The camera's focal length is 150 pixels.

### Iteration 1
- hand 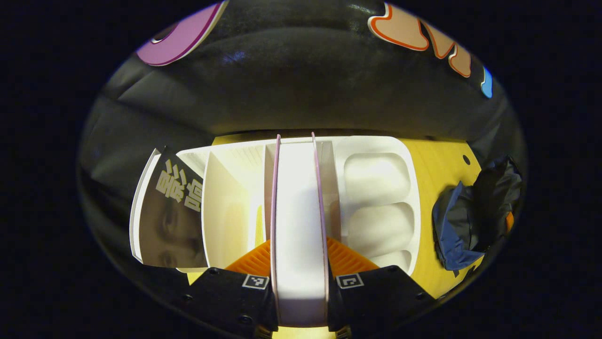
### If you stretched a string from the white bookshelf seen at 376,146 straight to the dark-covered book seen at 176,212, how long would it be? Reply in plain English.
My estimate is 26.2 centimetres.

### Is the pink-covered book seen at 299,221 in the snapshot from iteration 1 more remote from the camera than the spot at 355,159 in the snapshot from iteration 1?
No.

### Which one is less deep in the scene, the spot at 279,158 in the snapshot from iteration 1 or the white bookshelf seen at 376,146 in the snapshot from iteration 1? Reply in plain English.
The spot at 279,158 in the snapshot from iteration 1 is closer.


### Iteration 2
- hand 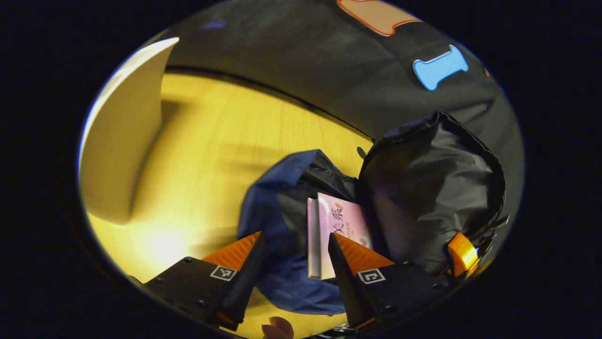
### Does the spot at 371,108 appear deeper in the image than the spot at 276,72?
Yes.

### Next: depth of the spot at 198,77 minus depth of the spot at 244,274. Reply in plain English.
It's 14.6 centimetres deeper.

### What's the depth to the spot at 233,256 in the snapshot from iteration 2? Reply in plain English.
Depth: 8.9 centimetres.


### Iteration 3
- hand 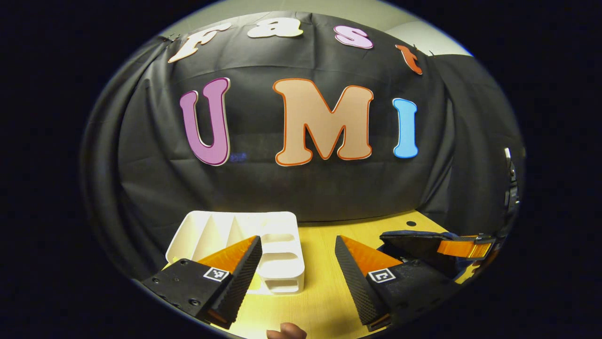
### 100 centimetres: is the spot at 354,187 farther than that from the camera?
No.

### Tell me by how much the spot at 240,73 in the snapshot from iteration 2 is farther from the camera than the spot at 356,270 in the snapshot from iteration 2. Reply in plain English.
It's 17.1 centimetres farther away.

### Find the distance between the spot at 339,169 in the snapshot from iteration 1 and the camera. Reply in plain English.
The camera is 16.1 centimetres from the spot at 339,169 in the snapshot from iteration 1.

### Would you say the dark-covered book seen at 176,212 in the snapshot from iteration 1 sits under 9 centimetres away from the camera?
No.

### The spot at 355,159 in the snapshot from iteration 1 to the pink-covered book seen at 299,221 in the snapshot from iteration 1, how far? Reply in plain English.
About 12.1 centimetres, straight-line.

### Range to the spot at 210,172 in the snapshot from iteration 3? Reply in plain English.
The camera is 43.2 centimetres from the spot at 210,172 in the snapshot from iteration 3.

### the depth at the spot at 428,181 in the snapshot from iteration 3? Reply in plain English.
It's roughly 54.7 centimetres from the lens.

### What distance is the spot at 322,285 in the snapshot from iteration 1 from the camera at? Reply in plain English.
6.5 centimetres, roughly.

